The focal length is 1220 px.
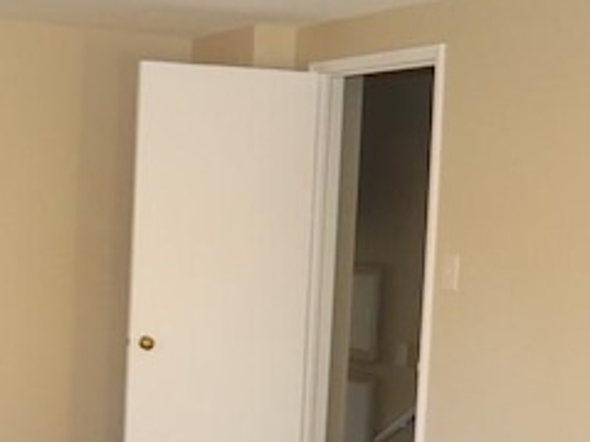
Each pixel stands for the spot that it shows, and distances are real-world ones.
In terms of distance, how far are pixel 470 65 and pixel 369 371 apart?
96.0 inches

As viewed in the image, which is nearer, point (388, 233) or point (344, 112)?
point (344, 112)

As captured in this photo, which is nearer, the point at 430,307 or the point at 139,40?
the point at 430,307

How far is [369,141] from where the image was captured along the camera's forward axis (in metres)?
6.42

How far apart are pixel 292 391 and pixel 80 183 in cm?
132

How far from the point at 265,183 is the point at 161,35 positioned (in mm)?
1020

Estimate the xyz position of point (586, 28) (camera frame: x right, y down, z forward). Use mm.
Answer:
(863, -571, 3867)

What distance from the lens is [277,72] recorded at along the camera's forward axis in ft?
16.2

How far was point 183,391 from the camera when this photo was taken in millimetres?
4838

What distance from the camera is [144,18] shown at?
5.06 metres

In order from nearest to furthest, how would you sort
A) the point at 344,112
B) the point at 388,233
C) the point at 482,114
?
the point at 482,114, the point at 344,112, the point at 388,233

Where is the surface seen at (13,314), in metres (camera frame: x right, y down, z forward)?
(-1.22, 0.40, 5.19)

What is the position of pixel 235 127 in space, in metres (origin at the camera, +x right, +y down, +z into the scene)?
(-0.24, -0.37, 4.89)

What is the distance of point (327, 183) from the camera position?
199 inches

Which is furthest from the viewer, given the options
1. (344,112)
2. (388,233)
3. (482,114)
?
(388,233)

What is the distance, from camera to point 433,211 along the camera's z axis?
14.4ft

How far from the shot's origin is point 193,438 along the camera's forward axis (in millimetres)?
4855

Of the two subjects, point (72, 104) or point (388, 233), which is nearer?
point (72, 104)

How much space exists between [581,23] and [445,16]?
617mm

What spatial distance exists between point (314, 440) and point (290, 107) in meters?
1.39

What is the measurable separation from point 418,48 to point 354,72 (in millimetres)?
445

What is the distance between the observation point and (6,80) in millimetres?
5147

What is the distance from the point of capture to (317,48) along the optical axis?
5042 millimetres
